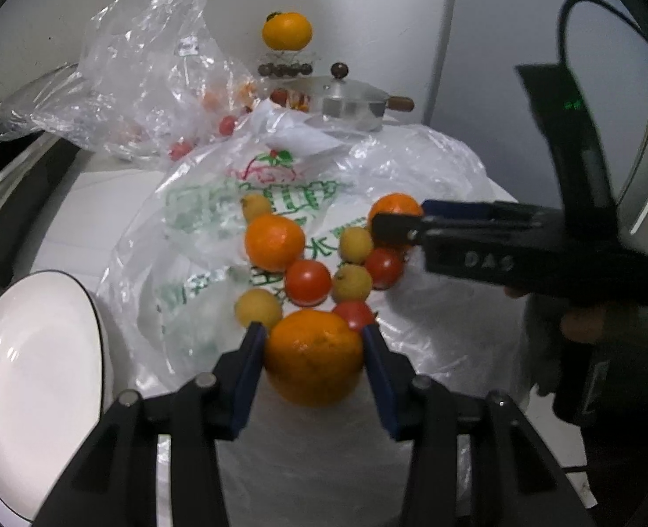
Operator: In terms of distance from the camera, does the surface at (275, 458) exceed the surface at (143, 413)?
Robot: yes
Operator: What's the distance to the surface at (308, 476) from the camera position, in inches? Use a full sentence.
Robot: Looking through the camera, the surface at (308, 476) is about 3.8 in away.
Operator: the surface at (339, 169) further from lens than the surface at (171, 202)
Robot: yes
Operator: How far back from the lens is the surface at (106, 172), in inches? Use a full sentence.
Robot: Along the camera's viewing axis, the surface at (106, 172) is 10.4 in out.
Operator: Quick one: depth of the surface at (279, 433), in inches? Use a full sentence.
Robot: The surface at (279, 433) sits 4.4 in from the camera.
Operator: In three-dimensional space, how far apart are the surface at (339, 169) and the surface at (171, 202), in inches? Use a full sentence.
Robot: The segment joining the surface at (339, 169) and the surface at (171, 202) has a length of 5.9 in.
